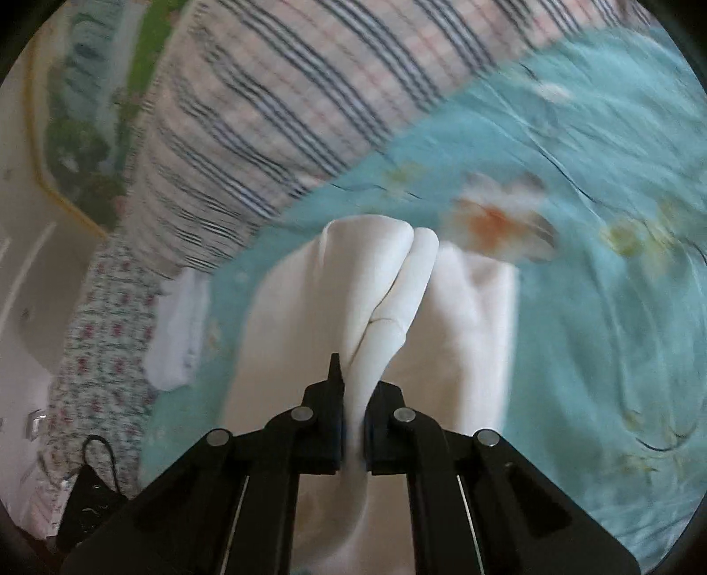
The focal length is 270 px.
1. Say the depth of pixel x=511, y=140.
Approx. 18.1 cm.
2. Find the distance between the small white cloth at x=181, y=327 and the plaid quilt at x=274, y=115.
Approx. 56.2 cm.
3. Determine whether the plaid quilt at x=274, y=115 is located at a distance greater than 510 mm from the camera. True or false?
False.
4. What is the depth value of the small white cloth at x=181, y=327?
Approx. 60.5 cm.
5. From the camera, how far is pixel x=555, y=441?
Approx. 9.1 cm.
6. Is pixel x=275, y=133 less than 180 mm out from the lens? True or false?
False.
